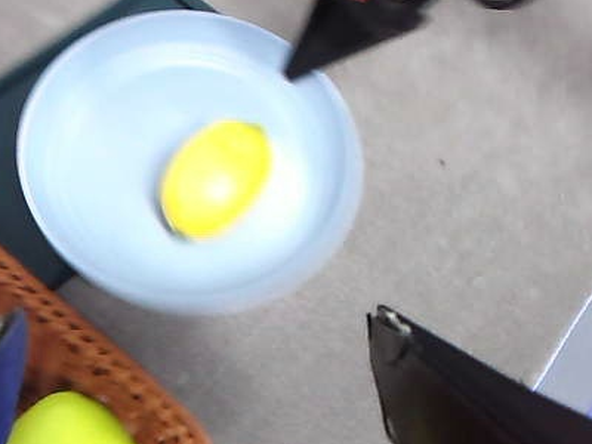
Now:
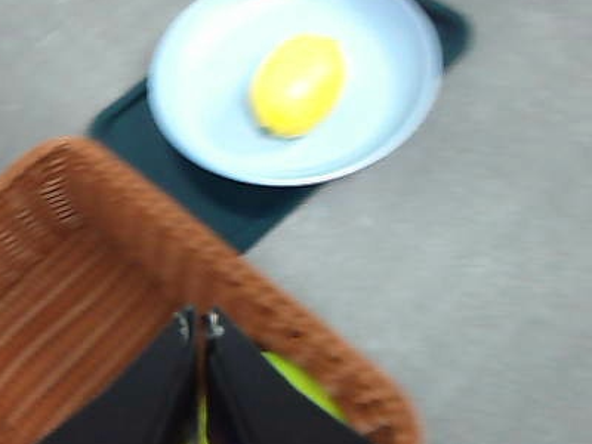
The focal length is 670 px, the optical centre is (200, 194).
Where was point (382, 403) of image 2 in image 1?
[180, 439]
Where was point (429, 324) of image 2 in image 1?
[237, 359]
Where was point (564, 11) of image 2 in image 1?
[373, 65]
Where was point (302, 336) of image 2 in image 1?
[107, 375]
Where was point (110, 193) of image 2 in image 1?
out of view
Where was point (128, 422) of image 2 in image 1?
on the gripper
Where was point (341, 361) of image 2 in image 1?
[143, 401]
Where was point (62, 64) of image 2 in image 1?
out of view
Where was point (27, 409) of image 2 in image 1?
out of view
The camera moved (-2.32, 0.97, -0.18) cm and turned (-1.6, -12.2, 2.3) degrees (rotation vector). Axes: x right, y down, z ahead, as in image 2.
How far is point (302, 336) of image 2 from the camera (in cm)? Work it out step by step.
Same point in image 1: (107, 375)
Lens distortion: small
Without the rotation = (107, 375) rotated by (1.6, 12.2, -2.3) degrees = (257, 355)
Disparity in x = 257 - 302 = -45 px
Pixels from centre = 257 - 200 = 57 px
Depth = (focal length * move right - pixels from centre * move ahead) / disparity = (670 * (-2.32) - 57 * (-0.18)) / (-45) = (-1554.4 - (-10.26)) / (-45) = -1544.14 / (-45) = 34.3 cm
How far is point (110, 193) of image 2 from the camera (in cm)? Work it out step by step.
Same point in image 1: out of view, so can't triangulate
Depth ~ 42.8 cm
